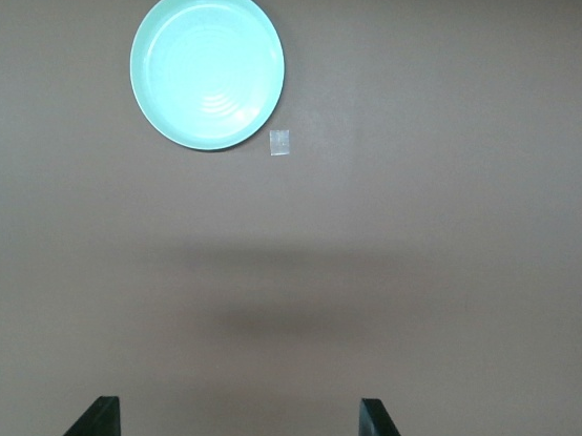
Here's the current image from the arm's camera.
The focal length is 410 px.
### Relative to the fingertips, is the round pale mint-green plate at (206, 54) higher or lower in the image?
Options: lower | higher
higher

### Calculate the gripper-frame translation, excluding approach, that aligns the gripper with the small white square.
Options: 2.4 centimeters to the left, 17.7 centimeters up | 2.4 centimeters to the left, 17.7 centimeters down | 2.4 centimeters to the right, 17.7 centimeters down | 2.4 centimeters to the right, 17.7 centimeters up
2.4 centimeters to the right, 17.7 centimeters up

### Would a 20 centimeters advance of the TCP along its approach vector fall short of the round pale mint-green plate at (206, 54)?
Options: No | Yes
Yes

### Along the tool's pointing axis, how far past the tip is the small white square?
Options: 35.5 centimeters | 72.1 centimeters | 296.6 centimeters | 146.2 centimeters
35.5 centimeters

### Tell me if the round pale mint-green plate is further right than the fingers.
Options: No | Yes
No

